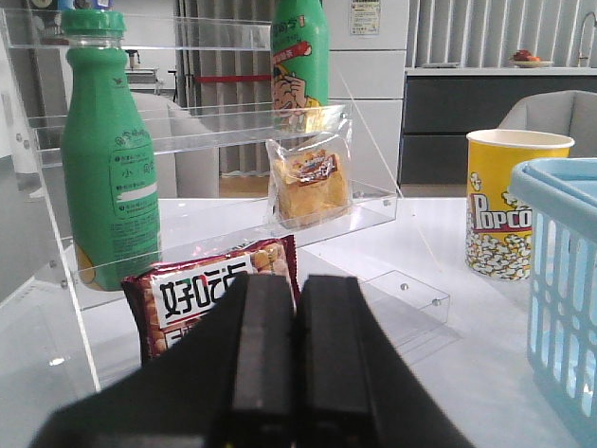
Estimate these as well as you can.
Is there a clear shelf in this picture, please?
Yes, there is.
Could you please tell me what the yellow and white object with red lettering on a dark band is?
It is a popcorn container.
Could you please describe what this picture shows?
A dark gripper reaches toward a clear tiered stand holding green bottles and packaged snacks on a white surface, with a yellow popcorn container and a light blue basket to the right.
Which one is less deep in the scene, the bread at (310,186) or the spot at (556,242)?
the spot at (556,242)
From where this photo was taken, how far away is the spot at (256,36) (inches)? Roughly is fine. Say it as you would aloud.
twenty-one inches
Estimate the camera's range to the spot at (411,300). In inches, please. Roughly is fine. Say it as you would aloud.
twenty-two inches
